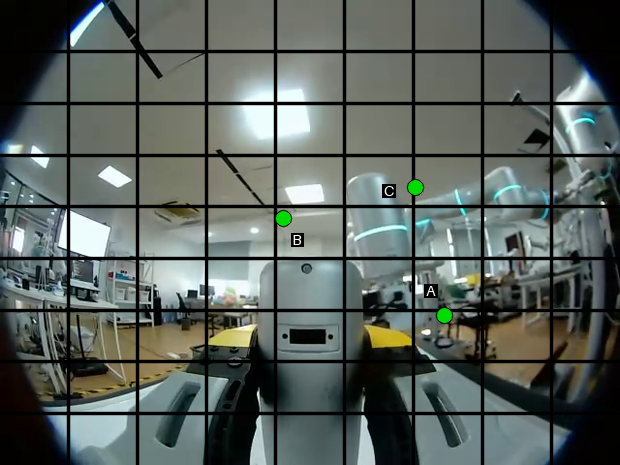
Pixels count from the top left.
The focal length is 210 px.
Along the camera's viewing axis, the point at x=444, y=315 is 2.34 m out.
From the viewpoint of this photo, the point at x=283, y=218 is 4.33 m away.
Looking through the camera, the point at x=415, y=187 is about 3.28 m away.
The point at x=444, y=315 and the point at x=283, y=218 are 3.54 m apart.
